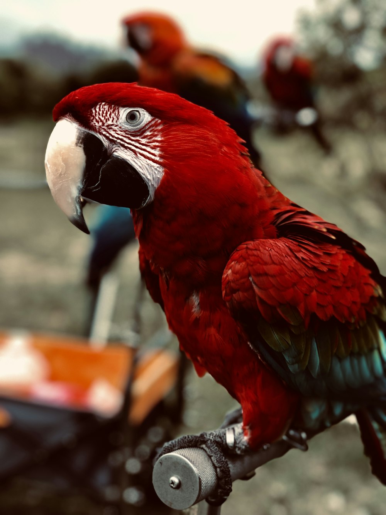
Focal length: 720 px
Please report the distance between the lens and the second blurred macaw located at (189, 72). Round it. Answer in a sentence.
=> The photo places the second blurred macaw located at (189, 72) at a depth of 120 centimetres.
